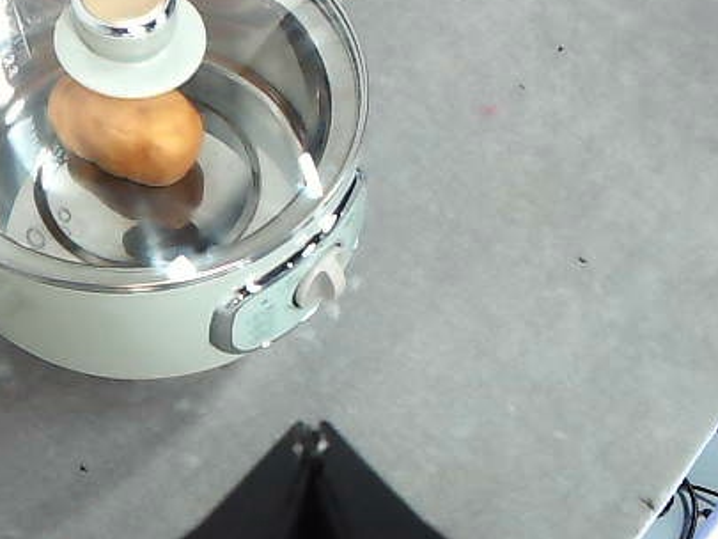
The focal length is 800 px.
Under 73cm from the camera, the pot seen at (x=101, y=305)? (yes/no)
yes
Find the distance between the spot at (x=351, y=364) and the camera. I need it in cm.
50.0
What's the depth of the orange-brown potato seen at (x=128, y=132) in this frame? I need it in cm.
44.3
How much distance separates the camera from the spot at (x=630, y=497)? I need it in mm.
487
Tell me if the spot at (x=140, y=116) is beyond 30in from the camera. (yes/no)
no
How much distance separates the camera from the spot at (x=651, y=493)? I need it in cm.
48.9
